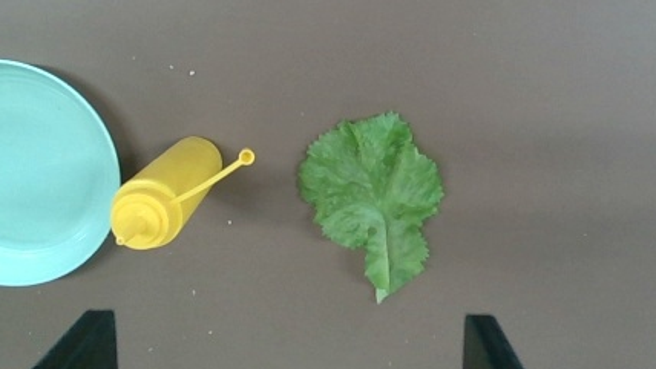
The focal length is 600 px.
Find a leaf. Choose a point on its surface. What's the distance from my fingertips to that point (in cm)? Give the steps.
Where the fingertips would meet: at (296, 328), depth ~ 16.4 cm
Leaf: at (370, 186), depth ~ 51.5 cm
Ahead = object depth - fingertip depth = 51.5 - 16.4 = 35.1 cm
Right of the fingertips ~ 4.1 cm
Down from the fingertips ~ 0.3 cm
Straight-line distance = sqrt(ahead**2 + right**2 + down**2) = sqrt(35.1**2 + 4.1**2 + 0.3**2) = 35.3 cm
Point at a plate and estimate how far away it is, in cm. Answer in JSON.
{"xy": [2, 167], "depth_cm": 51.7}
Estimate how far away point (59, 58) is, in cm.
50.5
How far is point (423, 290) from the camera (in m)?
0.542
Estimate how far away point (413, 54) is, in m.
0.505
